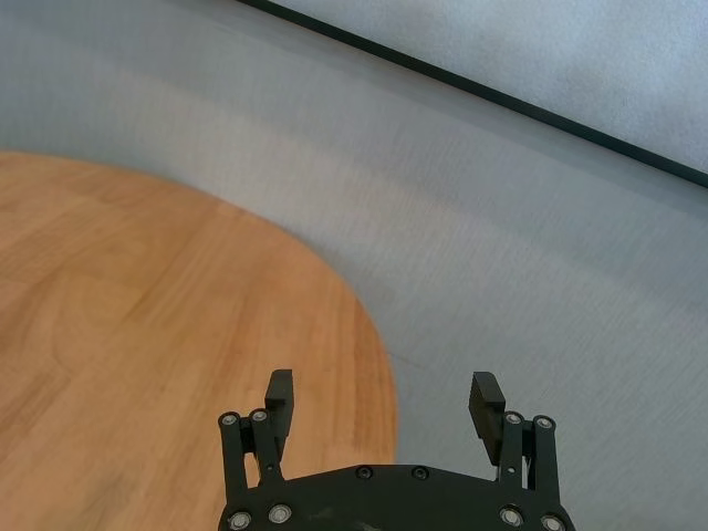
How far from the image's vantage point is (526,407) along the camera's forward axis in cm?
61.1

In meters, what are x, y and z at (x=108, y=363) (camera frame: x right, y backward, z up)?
(-0.175, -0.309, -0.068)

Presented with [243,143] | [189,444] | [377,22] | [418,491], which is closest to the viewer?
[418,491]

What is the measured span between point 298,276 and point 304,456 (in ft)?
0.766

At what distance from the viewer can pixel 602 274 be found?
0.508 metres

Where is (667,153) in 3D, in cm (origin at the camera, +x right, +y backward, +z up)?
(30.9, -42.6, 11.3)

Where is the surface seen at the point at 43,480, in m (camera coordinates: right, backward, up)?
(-0.166, -0.231, -0.114)

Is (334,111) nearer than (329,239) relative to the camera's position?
Yes

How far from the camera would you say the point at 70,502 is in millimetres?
227

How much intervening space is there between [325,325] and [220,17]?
0.378 metres

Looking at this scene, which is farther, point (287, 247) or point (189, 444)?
point (287, 247)

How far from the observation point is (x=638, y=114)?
41.9 cm

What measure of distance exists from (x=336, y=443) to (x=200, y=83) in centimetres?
46.1

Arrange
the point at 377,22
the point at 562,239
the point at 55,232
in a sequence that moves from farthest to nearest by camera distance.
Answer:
the point at 562,239 > the point at 377,22 > the point at 55,232

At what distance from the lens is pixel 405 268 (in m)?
0.573

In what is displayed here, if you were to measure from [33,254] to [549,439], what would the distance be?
1.397 ft

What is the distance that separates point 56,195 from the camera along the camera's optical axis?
0.472 metres

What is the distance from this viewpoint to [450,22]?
1.415ft

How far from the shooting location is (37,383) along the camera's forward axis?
0.277 metres

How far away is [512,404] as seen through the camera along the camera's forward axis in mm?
617

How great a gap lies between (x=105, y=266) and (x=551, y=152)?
46.3cm

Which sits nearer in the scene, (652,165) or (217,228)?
(652,165)

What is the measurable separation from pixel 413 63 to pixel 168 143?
1.132ft
